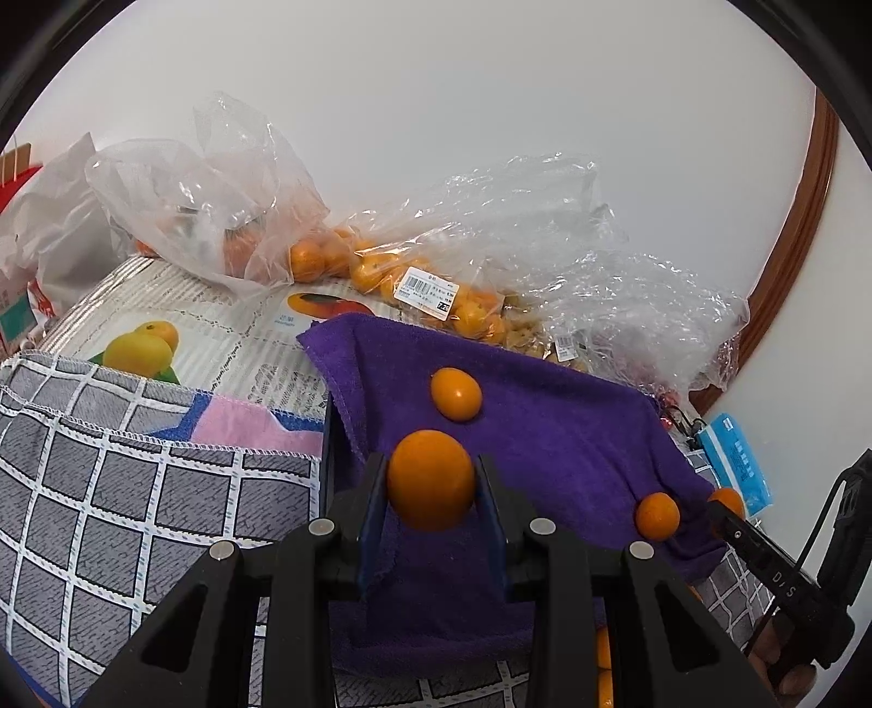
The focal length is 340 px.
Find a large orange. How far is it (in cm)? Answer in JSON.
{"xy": [431, 477], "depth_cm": 10.3}
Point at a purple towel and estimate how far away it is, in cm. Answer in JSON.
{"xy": [582, 443], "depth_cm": 26.8}
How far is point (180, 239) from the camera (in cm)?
20.2
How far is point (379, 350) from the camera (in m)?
0.223
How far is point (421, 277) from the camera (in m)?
0.314
